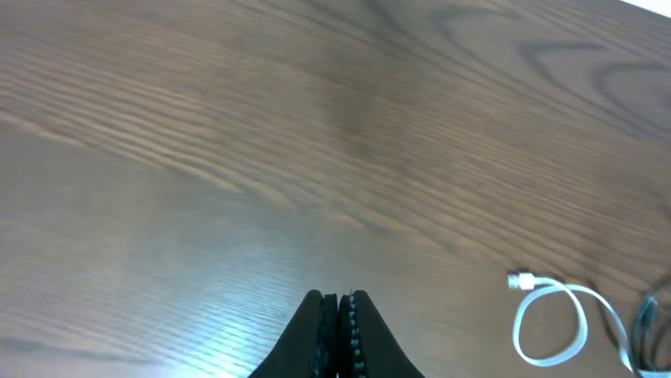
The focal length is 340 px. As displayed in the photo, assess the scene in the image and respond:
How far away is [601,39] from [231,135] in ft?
1.467

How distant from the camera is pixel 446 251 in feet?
1.204

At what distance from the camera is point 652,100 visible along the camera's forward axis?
1.329 feet

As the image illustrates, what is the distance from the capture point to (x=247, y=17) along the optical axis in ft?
1.197

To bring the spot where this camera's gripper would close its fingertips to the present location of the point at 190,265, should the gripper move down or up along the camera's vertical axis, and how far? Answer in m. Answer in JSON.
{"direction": "down", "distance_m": 0.042}

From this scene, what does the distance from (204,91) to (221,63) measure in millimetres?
35

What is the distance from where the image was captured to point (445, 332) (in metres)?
0.361

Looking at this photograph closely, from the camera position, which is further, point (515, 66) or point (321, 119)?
point (515, 66)

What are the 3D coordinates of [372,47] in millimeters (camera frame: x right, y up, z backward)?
(38, 156, -375)

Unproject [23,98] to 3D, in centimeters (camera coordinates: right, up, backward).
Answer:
(-31.4, 9.1, -33.7)

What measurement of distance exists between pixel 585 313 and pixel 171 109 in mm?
501

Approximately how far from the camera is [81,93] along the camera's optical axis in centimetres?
34.2

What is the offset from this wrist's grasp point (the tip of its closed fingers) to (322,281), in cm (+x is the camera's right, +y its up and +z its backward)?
(-1.5, -6.2, -25.7)

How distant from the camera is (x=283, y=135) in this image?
359mm

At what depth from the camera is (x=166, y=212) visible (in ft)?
1.122

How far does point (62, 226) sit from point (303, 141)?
0.828 feet

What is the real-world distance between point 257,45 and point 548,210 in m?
0.370

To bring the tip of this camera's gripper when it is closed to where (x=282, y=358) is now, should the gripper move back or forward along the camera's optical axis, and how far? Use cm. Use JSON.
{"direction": "back", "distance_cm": 3.5}

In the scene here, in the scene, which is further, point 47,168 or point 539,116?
point 539,116

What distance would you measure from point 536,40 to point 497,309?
311 millimetres

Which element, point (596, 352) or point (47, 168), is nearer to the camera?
point (47, 168)

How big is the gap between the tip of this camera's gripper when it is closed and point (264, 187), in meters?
0.271

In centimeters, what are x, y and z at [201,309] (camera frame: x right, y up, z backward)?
(-13.6, -12.0, -33.9)

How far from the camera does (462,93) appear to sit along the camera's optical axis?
1.252 ft

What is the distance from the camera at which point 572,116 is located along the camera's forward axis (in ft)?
1.290
